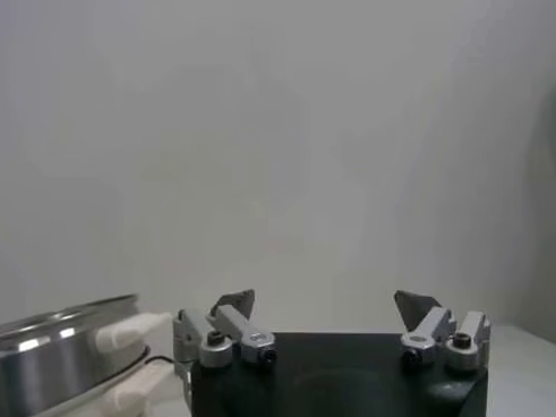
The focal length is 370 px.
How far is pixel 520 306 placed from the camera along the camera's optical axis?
27.00 inches

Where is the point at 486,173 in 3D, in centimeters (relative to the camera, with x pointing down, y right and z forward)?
(-7.0, 42.1, 71.5)

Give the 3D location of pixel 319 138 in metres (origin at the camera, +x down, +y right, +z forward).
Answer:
(-0.139, 0.085, 0.738)

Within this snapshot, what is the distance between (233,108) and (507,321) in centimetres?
68.4

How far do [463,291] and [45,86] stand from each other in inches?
36.49

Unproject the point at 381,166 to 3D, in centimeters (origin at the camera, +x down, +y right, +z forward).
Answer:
(-8.5, 20.6, 72.6)

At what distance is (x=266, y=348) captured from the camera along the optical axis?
0.143 m

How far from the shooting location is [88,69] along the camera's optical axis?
0.780 meters

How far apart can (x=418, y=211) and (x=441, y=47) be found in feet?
1.149

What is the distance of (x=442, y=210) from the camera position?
2.335 ft

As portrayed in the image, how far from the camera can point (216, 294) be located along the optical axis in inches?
28.36

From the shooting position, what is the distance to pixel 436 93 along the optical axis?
73.7 cm

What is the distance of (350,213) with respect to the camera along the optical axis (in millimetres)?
720

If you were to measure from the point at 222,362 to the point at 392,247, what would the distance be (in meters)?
0.617

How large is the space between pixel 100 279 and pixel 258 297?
31.2 centimetres

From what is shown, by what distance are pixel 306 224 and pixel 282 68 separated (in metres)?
0.321

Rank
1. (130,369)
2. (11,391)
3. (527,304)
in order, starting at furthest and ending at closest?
1. (527,304)
2. (130,369)
3. (11,391)

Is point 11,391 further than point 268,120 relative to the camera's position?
No

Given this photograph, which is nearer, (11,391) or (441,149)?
(11,391)

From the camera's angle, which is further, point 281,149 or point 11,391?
point 281,149

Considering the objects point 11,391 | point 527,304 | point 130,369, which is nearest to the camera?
point 11,391

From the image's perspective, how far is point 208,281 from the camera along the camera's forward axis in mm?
724

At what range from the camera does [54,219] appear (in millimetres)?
765
